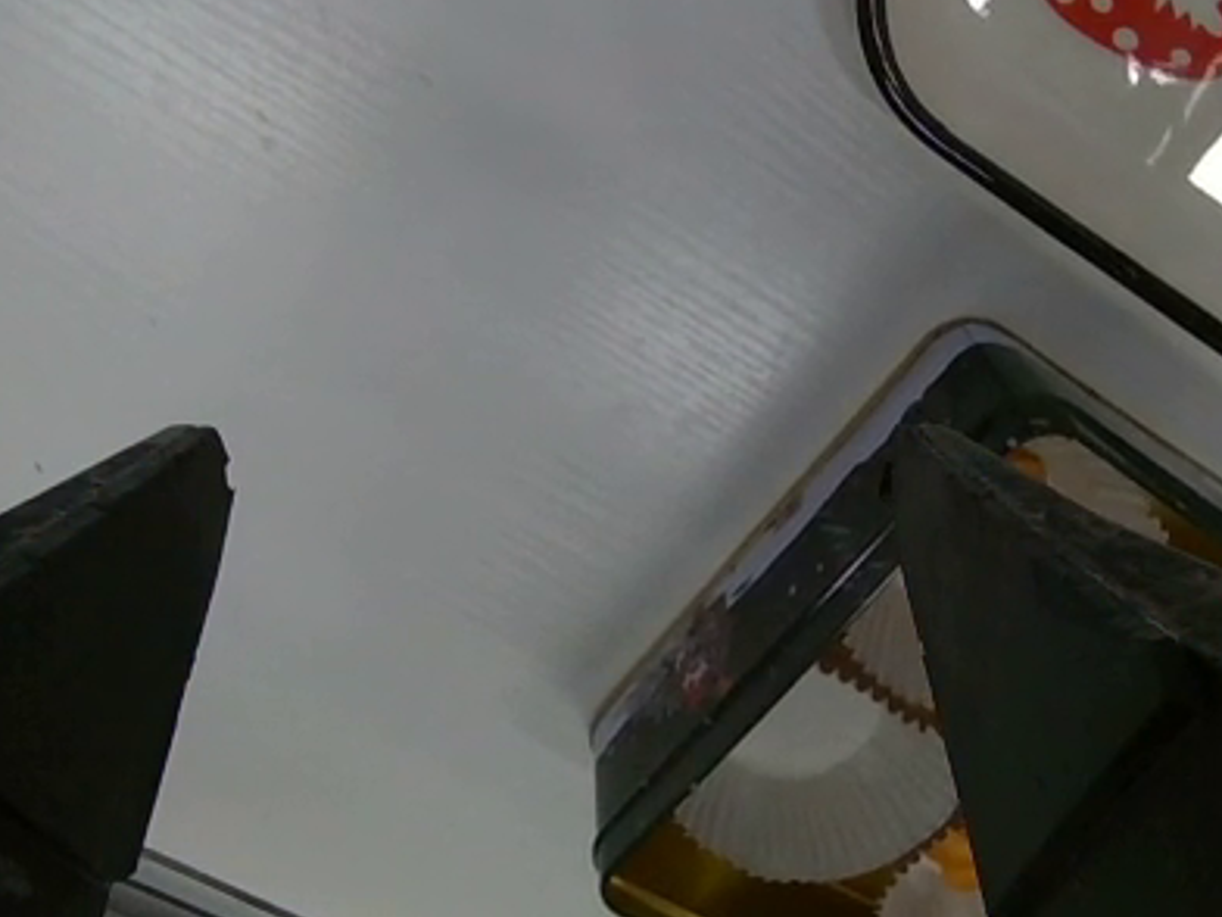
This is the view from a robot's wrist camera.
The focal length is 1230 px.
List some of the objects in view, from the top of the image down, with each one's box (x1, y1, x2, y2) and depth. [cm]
1. white paper baking cup: [845, 571, 932, 711]; 31.4 cm
2. white paper baking cup: [676, 671, 957, 883]; 35.0 cm

